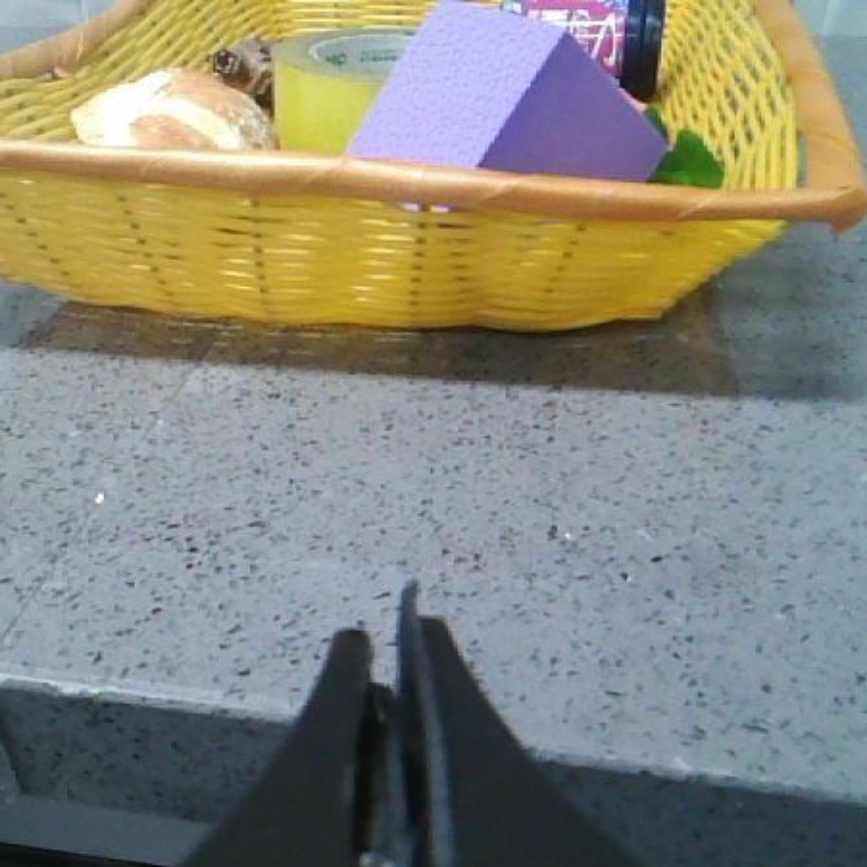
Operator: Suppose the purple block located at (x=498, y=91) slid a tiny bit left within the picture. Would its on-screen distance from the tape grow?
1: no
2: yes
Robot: 1: no
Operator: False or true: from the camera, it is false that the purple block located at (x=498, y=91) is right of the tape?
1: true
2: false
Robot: 2: false
